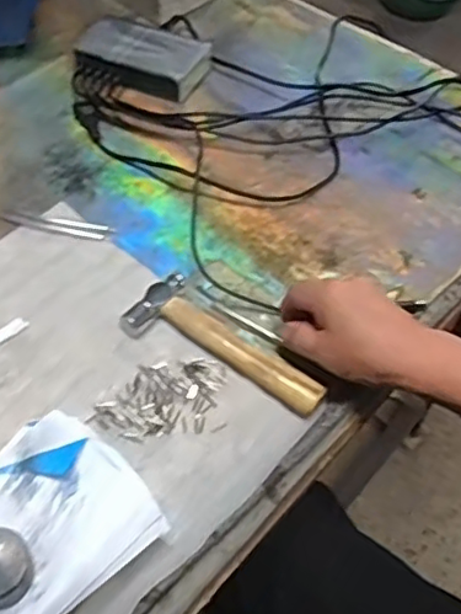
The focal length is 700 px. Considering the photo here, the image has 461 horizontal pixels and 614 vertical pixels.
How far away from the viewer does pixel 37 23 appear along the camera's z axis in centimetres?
75.1

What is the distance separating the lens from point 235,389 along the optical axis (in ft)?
1.676

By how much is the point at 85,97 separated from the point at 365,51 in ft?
1.004

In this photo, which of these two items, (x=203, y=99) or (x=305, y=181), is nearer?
(x=305, y=181)

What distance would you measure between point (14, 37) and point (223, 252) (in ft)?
1.106

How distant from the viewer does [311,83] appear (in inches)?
27.92

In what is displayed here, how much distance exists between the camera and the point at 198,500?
17.96 inches

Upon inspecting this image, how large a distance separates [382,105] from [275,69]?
115 mm

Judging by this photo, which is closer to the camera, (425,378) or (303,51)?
(425,378)

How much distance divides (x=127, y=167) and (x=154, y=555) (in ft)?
1.137

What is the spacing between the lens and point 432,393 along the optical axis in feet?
1.443

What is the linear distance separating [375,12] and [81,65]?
1225 millimetres

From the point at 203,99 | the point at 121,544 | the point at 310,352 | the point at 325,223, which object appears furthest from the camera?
the point at 203,99

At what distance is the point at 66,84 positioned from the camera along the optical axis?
70.0 cm

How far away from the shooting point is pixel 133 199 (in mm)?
613

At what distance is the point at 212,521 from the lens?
0.446 m

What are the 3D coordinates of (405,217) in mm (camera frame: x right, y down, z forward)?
(149, -77, 614)

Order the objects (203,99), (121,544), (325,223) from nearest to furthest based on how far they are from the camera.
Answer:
1. (121,544)
2. (325,223)
3. (203,99)

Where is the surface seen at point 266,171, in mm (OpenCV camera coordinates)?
(32, -124, 646)

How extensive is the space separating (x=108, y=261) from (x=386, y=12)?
4.496ft

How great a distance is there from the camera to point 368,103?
27.26 inches

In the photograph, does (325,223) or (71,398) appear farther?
(325,223)

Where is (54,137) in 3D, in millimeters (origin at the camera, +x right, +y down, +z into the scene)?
(-166, -161, 653)
